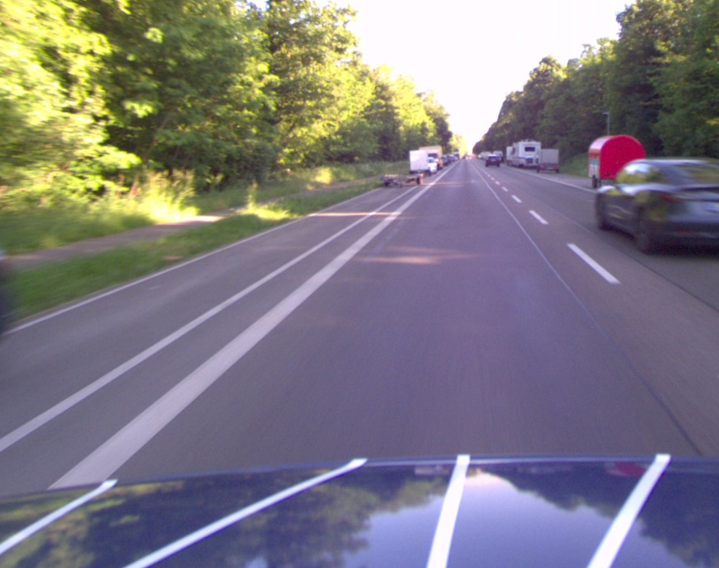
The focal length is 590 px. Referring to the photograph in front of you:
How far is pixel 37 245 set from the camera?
13283 millimetres

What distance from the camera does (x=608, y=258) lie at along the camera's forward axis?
28.6ft

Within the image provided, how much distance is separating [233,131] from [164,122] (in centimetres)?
907

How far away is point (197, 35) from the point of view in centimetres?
1934

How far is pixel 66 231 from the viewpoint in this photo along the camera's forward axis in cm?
1406

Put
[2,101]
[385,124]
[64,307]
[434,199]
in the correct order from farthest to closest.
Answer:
[385,124] → [434,199] → [2,101] → [64,307]

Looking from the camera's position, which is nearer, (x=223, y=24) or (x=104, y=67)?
(x=104, y=67)

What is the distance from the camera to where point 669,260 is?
7.23 meters

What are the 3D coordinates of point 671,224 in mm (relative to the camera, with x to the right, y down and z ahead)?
(4005, -714, 7005)

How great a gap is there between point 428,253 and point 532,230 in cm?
337

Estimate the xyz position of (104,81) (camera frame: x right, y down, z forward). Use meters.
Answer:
(-7.81, -6.41, 19.20)

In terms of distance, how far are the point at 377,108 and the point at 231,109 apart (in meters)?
35.5

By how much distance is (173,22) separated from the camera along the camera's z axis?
844 inches

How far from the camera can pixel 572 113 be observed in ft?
218

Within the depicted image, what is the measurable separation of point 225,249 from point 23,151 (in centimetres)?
605

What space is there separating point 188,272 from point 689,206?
24.6ft

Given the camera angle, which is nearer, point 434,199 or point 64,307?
point 64,307

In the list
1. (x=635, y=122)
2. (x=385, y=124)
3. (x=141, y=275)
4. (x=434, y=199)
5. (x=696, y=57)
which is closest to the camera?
(x=141, y=275)

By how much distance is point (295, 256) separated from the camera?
1082 centimetres

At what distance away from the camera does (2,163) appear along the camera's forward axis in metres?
15.2

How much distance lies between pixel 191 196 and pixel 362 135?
114 ft

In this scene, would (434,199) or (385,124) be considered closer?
(434,199)

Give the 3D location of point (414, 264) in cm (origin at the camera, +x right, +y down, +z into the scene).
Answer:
(89, -33, 922)
